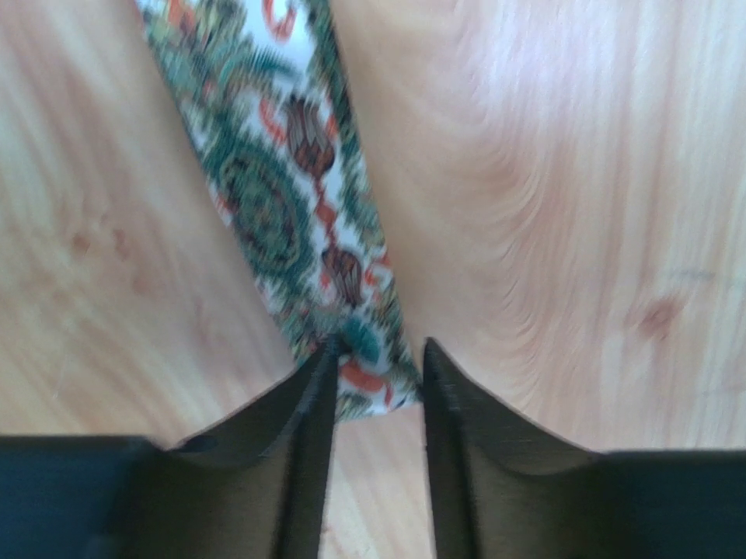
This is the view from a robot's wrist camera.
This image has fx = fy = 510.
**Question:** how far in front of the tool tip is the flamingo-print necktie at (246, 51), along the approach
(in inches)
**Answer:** That'd be 1.0 inches.

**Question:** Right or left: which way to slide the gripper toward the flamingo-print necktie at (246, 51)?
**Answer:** Hmm, left.

